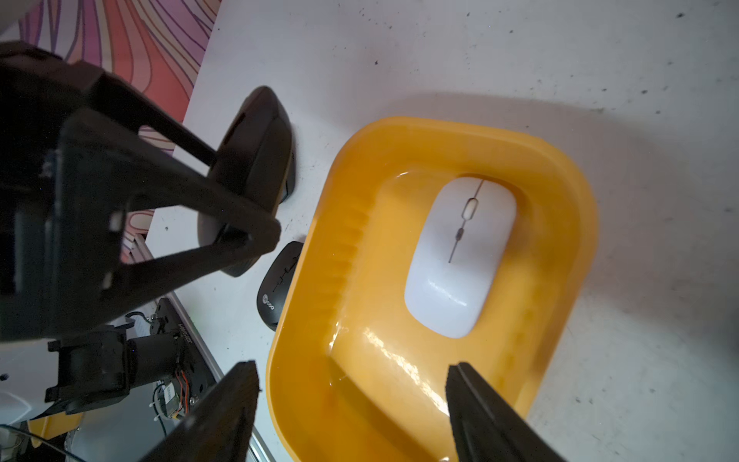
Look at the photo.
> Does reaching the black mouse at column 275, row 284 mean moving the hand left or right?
left
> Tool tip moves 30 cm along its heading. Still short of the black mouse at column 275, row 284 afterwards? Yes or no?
no
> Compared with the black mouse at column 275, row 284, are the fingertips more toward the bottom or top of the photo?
bottom
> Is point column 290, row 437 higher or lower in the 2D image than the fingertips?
lower
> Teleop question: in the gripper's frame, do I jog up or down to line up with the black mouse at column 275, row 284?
down
